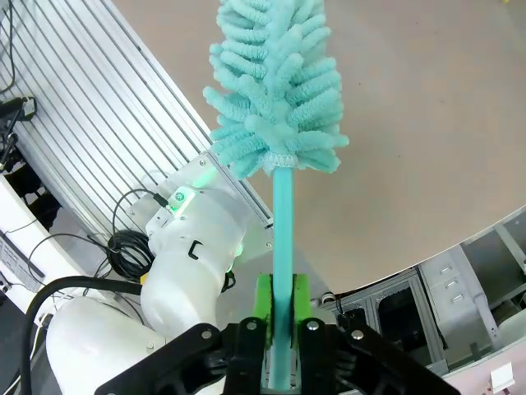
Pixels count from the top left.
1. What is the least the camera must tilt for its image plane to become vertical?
About 59 degrees
